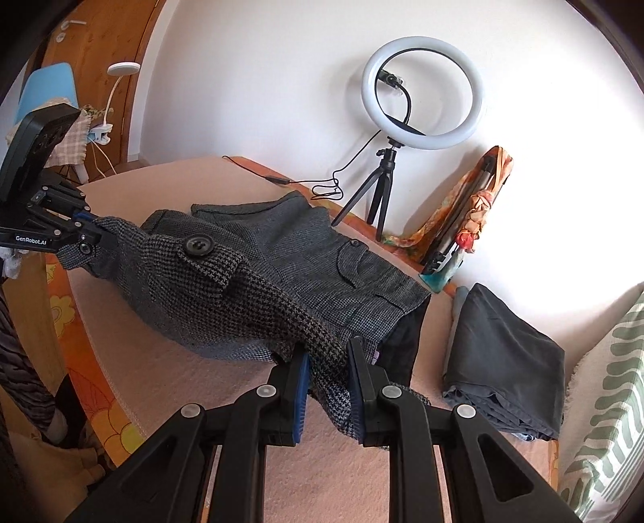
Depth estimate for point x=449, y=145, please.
37 centimeters
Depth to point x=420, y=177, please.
50 centimeters
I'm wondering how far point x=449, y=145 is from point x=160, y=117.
144 centimeters
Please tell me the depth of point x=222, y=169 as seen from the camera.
58 centimeters
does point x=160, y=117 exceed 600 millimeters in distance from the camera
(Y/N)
Y
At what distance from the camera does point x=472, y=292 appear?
42 centimeters
